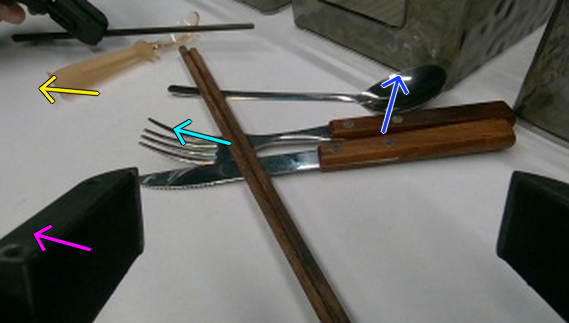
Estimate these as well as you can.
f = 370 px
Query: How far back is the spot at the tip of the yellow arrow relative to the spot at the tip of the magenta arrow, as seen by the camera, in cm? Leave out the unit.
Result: 23.1
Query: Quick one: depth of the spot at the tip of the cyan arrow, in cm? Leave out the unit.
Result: 23.6
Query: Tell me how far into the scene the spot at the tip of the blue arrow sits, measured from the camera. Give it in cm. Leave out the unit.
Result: 21.9
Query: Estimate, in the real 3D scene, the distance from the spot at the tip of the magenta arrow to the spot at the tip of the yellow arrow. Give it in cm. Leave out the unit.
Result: 28.6
